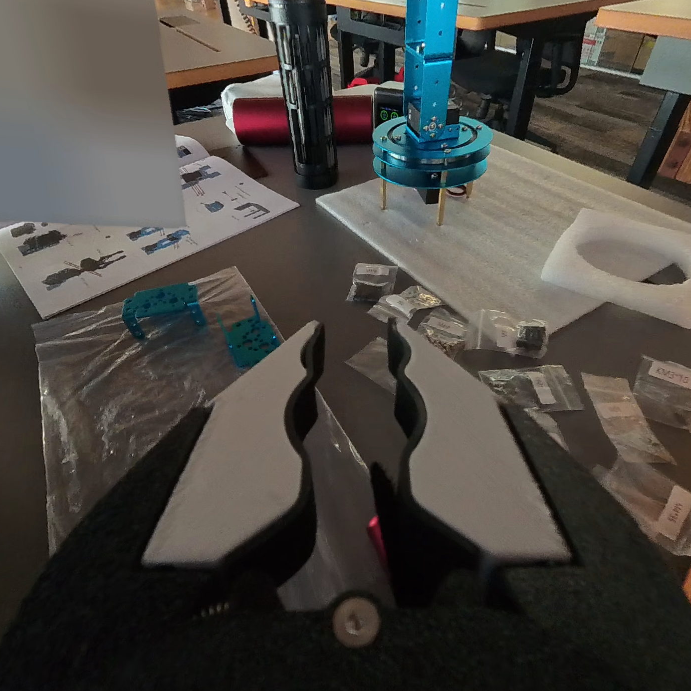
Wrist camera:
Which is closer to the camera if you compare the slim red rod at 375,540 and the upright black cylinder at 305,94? Between the slim red rod at 375,540 and the upright black cylinder at 305,94, the one more in the foreground is the slim red rod.
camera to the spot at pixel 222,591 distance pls The spot at pixel 222,591 is at a depth of 2.5 inches.
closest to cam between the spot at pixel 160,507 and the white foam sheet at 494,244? When the spot at pixel 160,507 and the white foam sheet at 494,244 are compared by distance to the camera, the closer is the spot at pixel 160,507.
